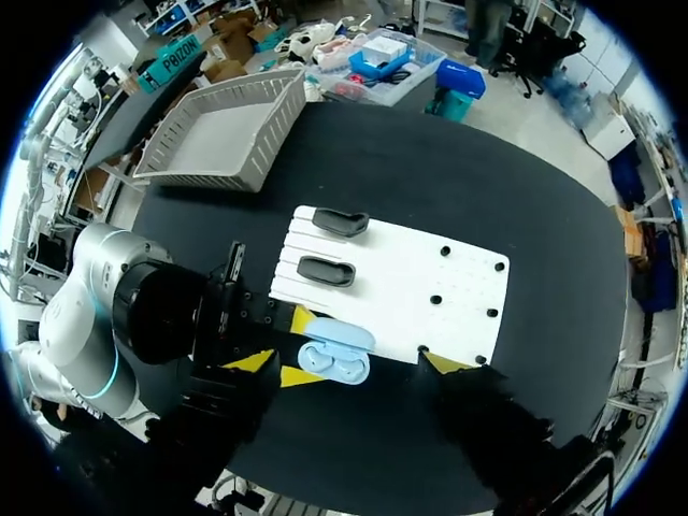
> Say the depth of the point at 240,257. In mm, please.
174
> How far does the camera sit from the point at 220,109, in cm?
37.3
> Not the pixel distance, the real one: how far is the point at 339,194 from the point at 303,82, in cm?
23.4
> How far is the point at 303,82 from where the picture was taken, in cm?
29.0
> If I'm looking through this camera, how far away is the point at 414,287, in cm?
26.2
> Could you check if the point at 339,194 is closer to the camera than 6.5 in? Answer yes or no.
no
